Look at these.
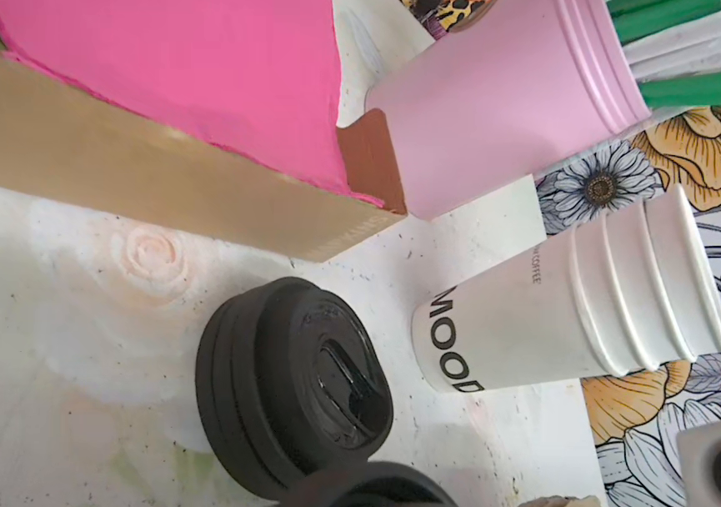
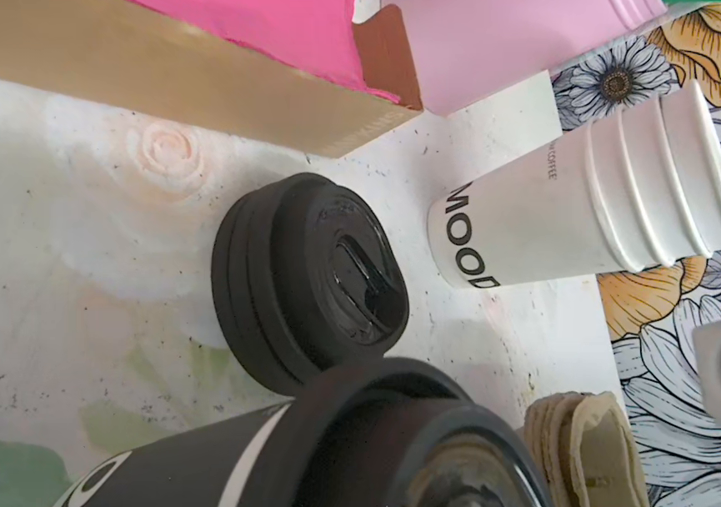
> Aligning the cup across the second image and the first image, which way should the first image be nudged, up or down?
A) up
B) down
A)
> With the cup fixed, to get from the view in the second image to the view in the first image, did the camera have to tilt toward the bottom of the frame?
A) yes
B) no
B)
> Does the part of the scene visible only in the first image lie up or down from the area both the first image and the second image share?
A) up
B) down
A)
